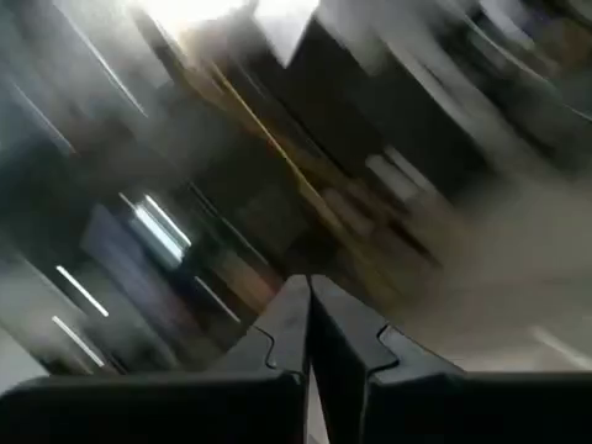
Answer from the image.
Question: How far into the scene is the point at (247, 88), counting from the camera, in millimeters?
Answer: 2563 mm

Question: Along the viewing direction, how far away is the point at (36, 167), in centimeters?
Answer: 243.1 cm

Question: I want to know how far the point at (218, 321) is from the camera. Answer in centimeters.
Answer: 267.4 cm

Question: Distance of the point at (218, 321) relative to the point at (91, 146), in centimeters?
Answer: 140.5 cm

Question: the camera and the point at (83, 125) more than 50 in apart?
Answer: yes

